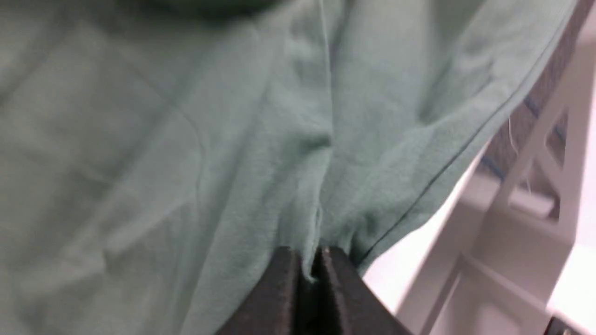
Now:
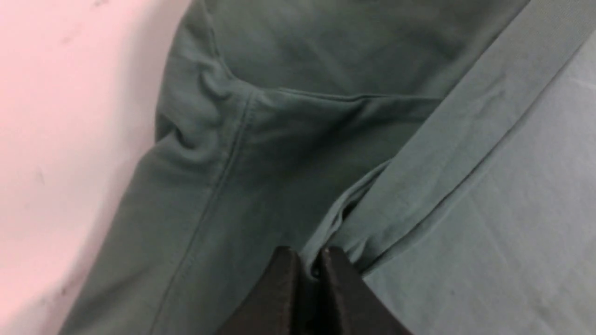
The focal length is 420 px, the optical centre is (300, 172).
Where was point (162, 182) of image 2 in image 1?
out of view
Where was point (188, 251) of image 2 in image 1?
out of view
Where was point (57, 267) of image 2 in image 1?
out of view
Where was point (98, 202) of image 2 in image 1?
out of view
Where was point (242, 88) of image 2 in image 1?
out of view
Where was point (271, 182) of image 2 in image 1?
out of view
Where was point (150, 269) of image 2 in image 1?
out of view
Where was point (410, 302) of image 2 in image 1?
out of view
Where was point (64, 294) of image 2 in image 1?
out of view
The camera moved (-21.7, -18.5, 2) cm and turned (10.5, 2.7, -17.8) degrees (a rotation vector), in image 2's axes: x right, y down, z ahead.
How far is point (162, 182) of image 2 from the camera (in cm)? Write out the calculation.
In image 1: out of view, so can't triangulate
Depth ≈ 15.6 cm
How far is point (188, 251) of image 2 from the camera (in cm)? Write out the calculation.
In image 1: out of view, so can't triangulate
Depth ≈ 15.1 cm
